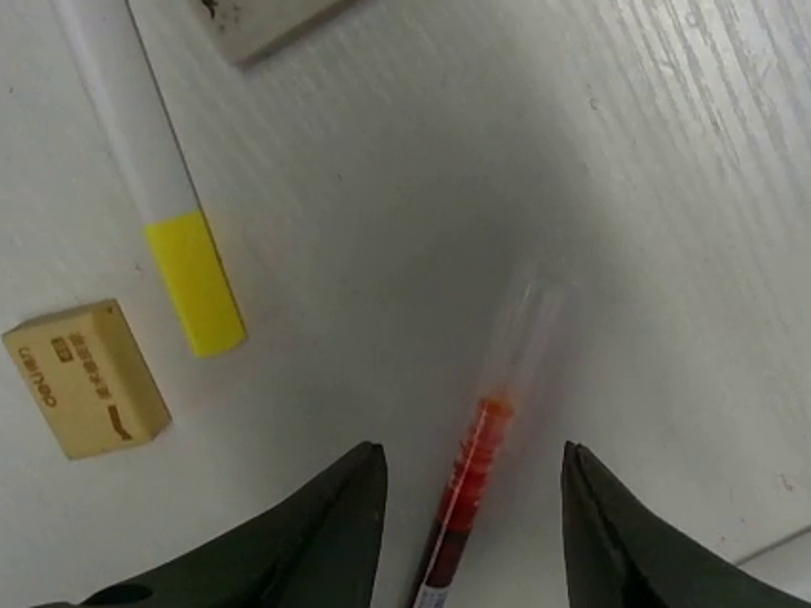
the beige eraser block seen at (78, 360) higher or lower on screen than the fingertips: Higher.
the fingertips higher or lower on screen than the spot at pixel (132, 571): Higher.
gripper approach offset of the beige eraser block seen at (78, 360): 22 mm.
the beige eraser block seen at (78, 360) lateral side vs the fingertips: Left.
